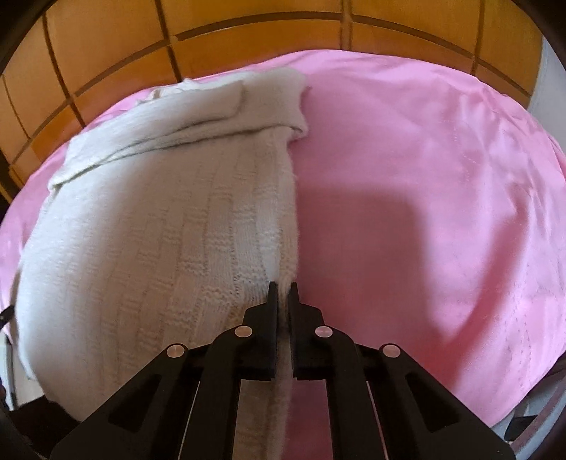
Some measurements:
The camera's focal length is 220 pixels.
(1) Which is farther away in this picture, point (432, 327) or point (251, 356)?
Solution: point (432, 327)
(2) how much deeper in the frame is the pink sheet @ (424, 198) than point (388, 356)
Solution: 0.09 metres
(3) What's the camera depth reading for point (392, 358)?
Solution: 0.06 metres
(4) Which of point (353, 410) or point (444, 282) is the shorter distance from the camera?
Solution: point (353, 410)
